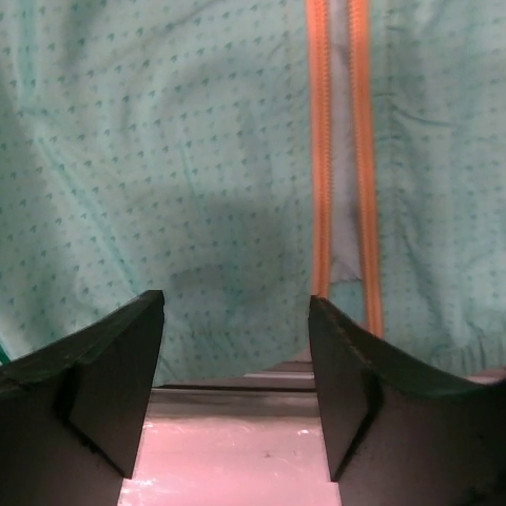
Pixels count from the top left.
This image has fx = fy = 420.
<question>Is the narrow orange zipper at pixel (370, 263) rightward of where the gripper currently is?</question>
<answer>Yes.</answer>
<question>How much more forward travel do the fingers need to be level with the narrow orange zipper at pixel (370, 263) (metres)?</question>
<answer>0.023</answer>
